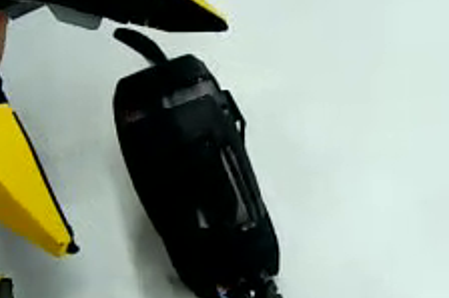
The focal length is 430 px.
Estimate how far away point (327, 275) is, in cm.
17.3
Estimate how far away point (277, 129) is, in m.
0.248
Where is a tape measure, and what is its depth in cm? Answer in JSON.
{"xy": [199, 187], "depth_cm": 14.6}
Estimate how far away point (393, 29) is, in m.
0.305
